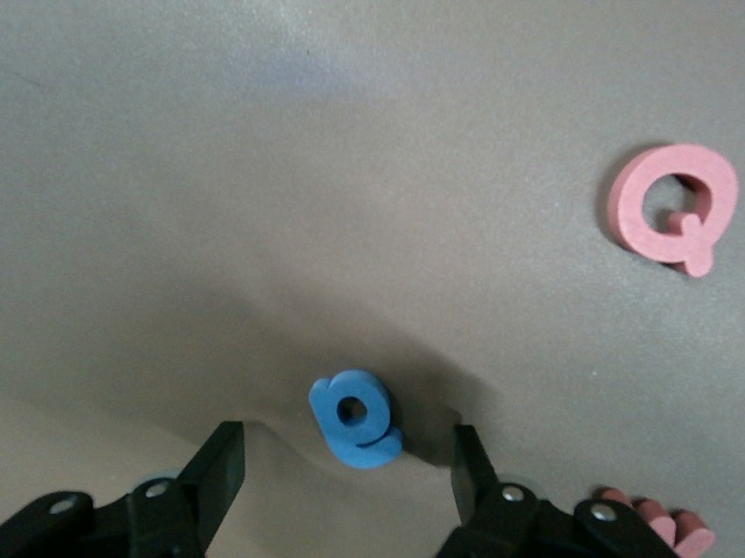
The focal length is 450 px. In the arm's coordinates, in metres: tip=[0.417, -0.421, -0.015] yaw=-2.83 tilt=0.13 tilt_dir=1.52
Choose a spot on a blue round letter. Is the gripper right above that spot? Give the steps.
Blue round letter: at (355, 417)
Going straight down, the gripper lands at: (347, 454)
Gap right in the image ~ 0.004 m
Gap up in the image ~ 0.020 m
Image right, in the arm's axes = (cos(yaw), sin(yaw)) = (cos(-2.83), sin(-2.83)) = (-0.952, -0.307)
Image up, in the arm's axes = (-sin(yaw), cos(yaw)) = (0.307, -0.952)
Move = gap right * image right + gap up * image up = 0.004 * (-0.952, -0.307) + 0.020 * (0.307, -0.952) = (0.002, -0.020) m
Target = tip + move = (0.417, -0.421) + (0.002, -0.020) = (0.419, -0.441) m
Length of the move = sqrt(0.002**2 + (-0.020)**2) = 0.02010 m
Lined up (within 0.02 m)? 0.02010 >= 0.02, so no
